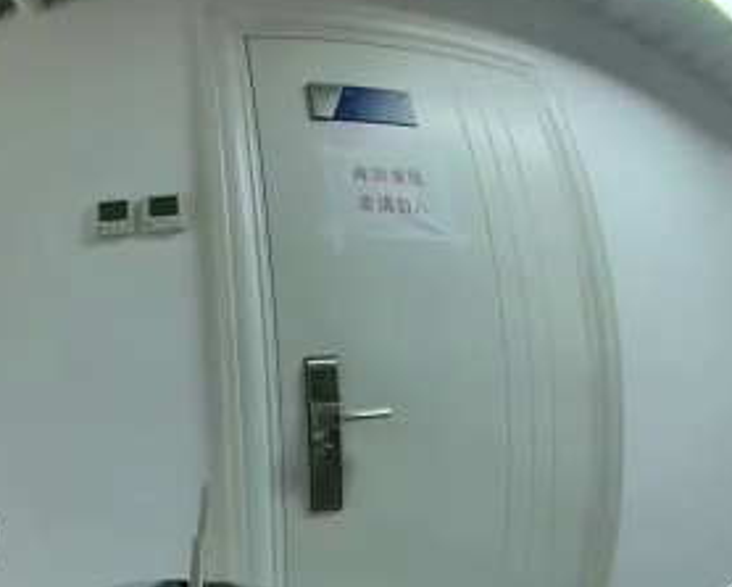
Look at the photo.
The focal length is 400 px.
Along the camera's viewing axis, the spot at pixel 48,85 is 74.3 centimeters out.
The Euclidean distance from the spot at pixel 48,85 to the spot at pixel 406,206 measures 91.4 centimeters.
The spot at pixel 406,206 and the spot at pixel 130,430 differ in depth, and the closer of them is the spot at pixel 130,430.
